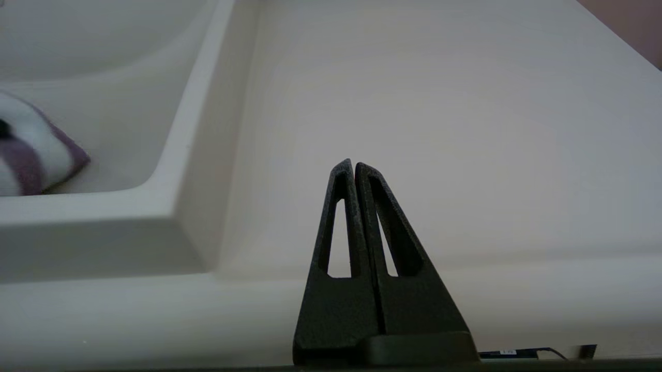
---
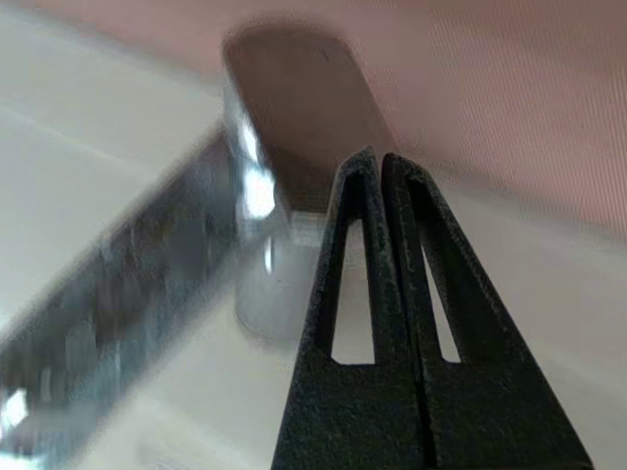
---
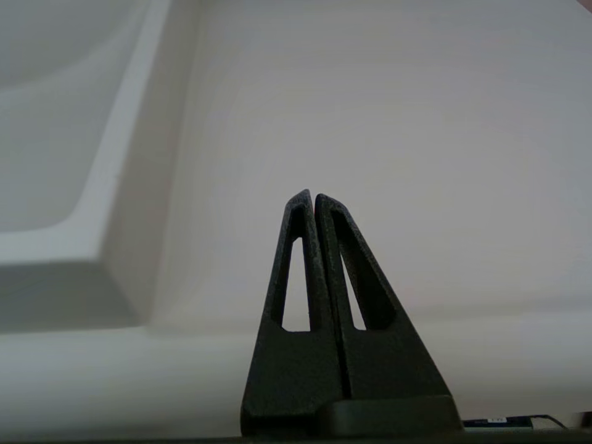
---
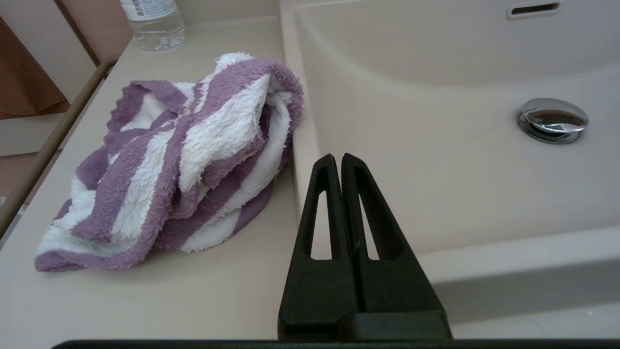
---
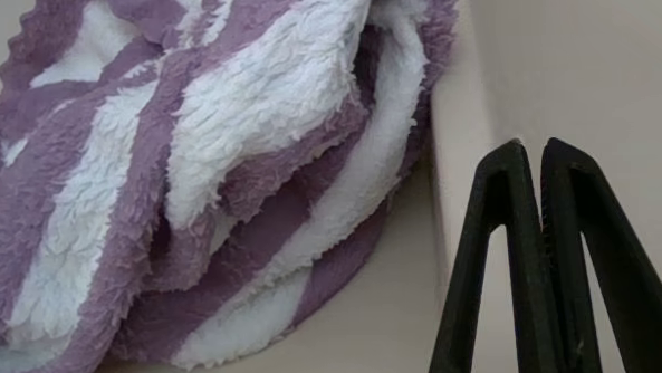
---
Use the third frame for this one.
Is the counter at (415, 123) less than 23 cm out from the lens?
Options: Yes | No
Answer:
No
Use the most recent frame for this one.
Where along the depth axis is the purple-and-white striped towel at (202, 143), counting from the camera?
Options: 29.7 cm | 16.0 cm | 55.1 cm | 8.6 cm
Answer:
16.0 cm
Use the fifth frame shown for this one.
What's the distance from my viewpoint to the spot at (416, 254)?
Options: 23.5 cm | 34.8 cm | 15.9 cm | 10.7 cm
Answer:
23.5 cm
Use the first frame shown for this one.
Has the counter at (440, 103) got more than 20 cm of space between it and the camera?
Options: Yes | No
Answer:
Yes
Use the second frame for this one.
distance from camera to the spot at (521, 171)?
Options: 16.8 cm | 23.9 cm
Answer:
23.9 cm
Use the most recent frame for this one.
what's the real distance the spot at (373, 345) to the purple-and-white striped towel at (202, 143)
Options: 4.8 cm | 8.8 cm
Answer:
8.8 cm
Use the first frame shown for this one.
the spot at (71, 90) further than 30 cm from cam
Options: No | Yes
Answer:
Yes
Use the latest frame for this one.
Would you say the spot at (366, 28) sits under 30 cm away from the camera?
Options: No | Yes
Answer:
Yes
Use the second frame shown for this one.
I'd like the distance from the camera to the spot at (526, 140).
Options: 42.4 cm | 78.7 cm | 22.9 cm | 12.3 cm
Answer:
22.9 cm
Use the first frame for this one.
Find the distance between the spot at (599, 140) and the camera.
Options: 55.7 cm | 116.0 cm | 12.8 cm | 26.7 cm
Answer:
26.7 cm
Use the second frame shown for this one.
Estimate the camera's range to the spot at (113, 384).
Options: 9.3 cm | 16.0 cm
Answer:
16.0 cm
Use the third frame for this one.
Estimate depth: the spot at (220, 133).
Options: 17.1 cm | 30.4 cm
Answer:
30.4 cm
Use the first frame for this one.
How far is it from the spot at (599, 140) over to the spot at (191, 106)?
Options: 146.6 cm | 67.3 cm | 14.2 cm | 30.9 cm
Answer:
30.9 cm
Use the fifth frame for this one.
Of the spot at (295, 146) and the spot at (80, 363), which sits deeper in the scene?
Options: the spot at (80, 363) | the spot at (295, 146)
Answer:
the spot at (80, 363)
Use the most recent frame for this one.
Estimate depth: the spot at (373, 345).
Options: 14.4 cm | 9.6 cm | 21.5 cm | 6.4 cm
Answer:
21.5 cm
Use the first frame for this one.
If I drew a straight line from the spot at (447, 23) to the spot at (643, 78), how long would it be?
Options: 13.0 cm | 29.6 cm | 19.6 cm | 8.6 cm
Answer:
19.6 cm
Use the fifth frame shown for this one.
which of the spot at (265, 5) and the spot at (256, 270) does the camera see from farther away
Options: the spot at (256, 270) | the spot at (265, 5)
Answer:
the spot at (256, 270)
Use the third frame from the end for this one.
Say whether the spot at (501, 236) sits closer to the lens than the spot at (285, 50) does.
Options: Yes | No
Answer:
Yes
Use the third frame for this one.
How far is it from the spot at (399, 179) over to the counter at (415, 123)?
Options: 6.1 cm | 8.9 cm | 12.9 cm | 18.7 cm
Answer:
6.1 cm
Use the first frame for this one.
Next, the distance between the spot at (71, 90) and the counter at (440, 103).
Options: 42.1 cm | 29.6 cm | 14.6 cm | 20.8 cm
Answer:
42.1 cm
